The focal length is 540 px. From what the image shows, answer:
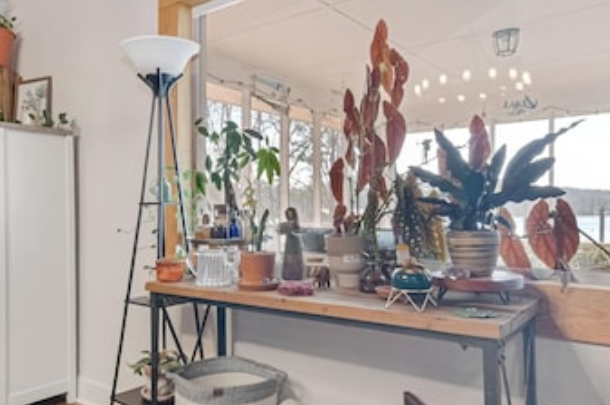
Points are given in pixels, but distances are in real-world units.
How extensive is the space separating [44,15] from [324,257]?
247cm

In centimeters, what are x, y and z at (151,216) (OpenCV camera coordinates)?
(-79, 7, 266)

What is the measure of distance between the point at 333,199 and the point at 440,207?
529 millimetres

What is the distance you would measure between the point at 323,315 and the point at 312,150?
0.87 meters

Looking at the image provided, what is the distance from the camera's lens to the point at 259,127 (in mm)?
2389

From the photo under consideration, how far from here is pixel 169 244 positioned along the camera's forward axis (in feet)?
8.42

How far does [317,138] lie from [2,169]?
1690mm

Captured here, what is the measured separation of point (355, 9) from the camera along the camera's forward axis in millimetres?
2129

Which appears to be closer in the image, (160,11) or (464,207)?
(464,207)

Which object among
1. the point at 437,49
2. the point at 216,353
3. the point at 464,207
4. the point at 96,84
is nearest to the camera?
the point at 464,207

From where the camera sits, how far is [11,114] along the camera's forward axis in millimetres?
3280

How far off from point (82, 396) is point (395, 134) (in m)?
2.32

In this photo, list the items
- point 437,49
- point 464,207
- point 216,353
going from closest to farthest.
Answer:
point 464,207
point 437,49
point 216,353

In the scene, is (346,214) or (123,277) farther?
(123,277)

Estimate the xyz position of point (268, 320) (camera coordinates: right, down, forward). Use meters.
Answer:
(-0.16, 0.50, 2.24)

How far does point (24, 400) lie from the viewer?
270cm

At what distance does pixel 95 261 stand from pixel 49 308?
36 cm

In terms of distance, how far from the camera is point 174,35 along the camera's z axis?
8.31ft

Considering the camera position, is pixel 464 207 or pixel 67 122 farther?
pixel 67 122

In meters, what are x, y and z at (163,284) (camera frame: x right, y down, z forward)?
(-0.53, 0.31, 1.97)

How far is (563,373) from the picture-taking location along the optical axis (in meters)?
1.64

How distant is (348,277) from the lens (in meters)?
1.80

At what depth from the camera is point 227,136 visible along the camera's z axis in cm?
216
